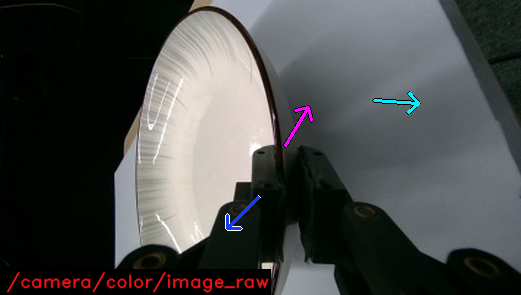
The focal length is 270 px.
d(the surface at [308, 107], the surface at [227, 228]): 0.129 m
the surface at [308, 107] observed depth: 0.178 m
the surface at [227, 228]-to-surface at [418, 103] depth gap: 0.057 m
